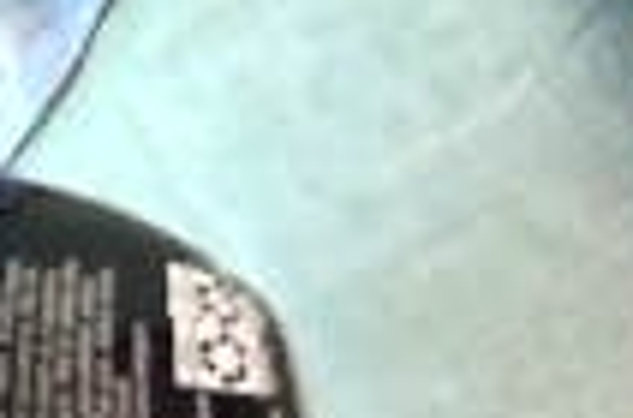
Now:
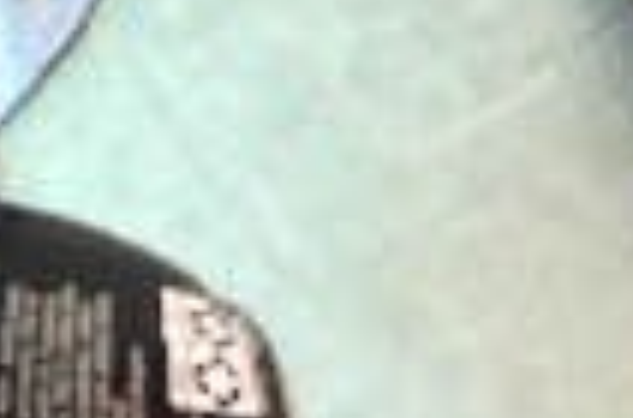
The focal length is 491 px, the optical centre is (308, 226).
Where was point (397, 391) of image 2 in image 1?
out of view
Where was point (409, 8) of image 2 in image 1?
[366, 25]
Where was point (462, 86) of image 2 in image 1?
[427, 100]
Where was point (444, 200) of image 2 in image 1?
[415, 231]
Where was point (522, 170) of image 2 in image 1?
[503, 195]
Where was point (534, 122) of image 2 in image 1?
[513, 139]
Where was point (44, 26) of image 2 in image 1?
[46, 67]
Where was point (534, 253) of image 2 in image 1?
[523, 294]
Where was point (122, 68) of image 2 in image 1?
[110, 104]
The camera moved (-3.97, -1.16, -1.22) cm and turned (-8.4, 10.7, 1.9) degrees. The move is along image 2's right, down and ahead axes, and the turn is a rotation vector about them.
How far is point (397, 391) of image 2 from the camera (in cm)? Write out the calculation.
Match in image 1: out of view, so can't triangulate
Estimated depth ≈ 18.0 cm
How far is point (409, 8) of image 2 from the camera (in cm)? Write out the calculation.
Match in image 1: (366, 25)
Lens distortion: too large to triangulate
Estimated depth ≈ 13.6 cm
